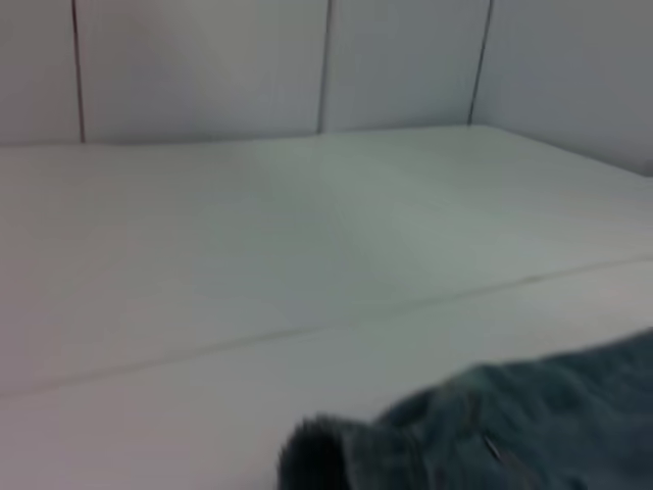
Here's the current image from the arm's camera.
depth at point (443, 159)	101.9 cm
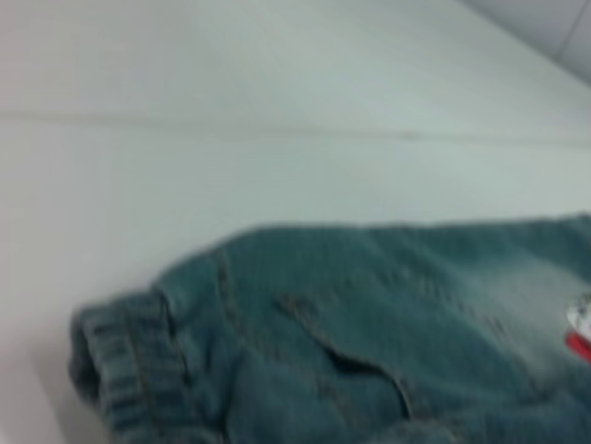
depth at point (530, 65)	106.8 cm
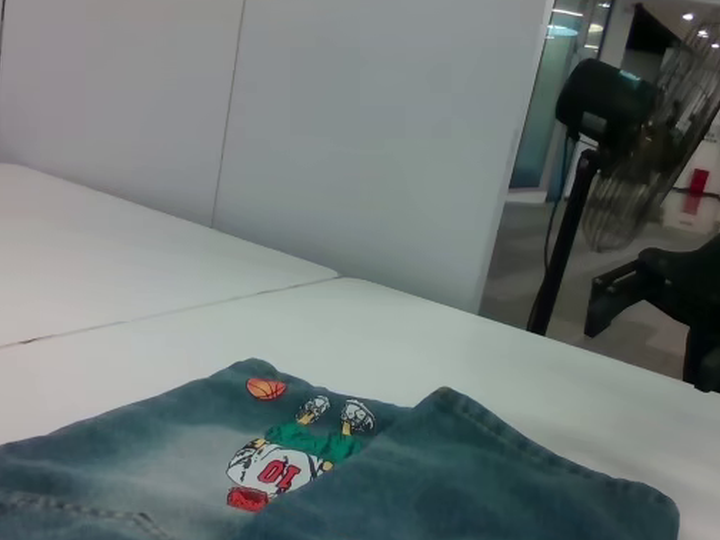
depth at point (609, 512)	52.6 cm
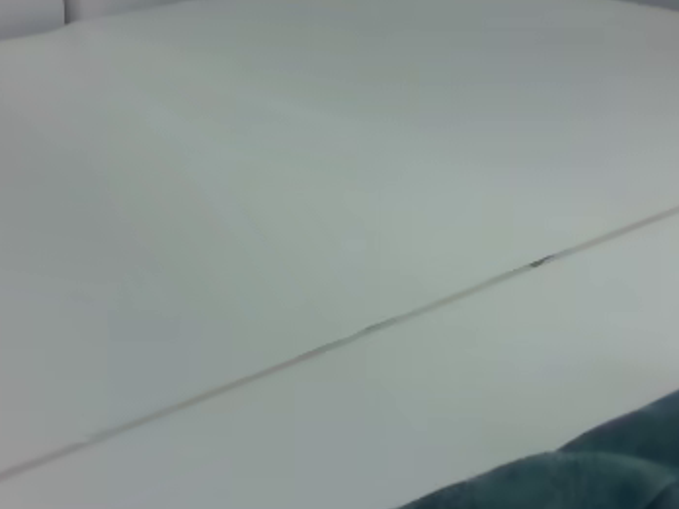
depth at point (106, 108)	80.1 cm
